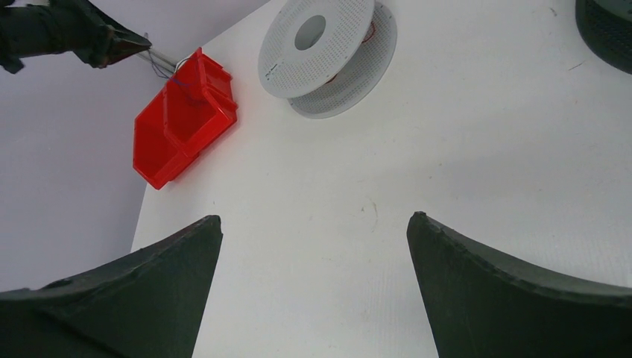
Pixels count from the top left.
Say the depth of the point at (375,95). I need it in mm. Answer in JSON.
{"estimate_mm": 423}

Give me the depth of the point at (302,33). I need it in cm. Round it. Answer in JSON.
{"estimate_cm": 46}

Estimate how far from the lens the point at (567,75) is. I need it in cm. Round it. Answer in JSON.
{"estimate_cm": 29}

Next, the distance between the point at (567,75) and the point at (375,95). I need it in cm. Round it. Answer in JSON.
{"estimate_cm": 20}

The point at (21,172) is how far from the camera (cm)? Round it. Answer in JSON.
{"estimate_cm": 65}

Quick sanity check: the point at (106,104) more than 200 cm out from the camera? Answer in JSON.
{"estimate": false}

